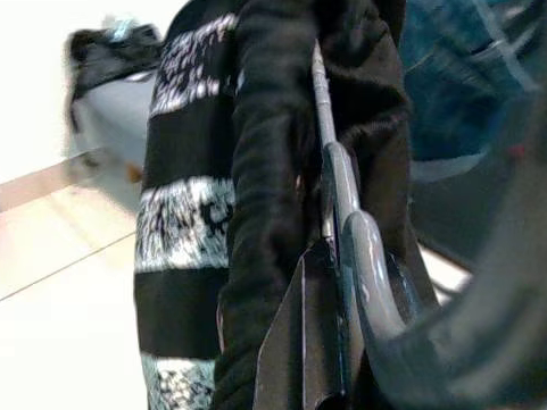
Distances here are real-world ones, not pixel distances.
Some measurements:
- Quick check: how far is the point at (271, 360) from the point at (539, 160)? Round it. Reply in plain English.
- Just about 0.05 m.
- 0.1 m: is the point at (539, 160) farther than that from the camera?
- no
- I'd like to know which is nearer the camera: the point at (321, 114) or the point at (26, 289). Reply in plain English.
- The point at (321, 114).
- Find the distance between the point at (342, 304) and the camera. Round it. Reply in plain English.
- Maybe 0.08 m.
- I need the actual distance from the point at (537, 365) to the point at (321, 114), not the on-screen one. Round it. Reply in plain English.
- Looks like 0.08 m.
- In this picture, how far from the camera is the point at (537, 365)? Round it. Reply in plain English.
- Somewhere near 0.06 m.
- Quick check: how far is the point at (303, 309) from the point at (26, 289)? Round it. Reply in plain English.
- About 1.17 m apart.
